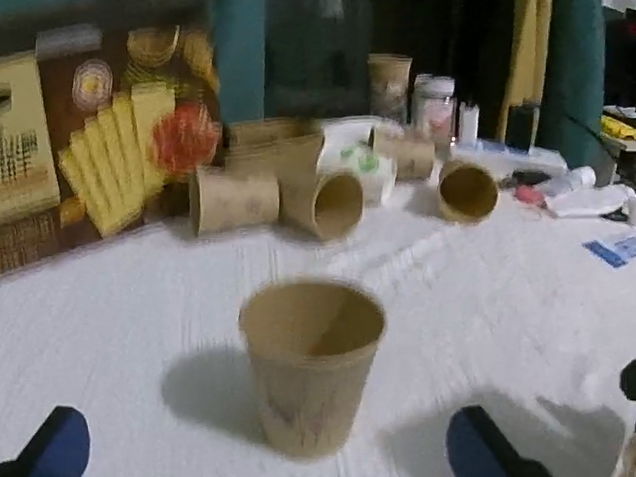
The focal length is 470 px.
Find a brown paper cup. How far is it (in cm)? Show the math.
Location: (311, 336)
Opposite edges: (271, 444), (326, 281)
Size in pixels = √((326 − 271)² + (444 − 281)²) = 172 px
True size ≈ 9.8 cm
Depth = focal length × true size ÷ size in pixels = 470 × 9.8 ÷ 172 = 26.8 cm
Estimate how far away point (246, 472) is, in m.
0.251
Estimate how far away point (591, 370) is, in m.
0.293
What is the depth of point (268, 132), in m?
0.668
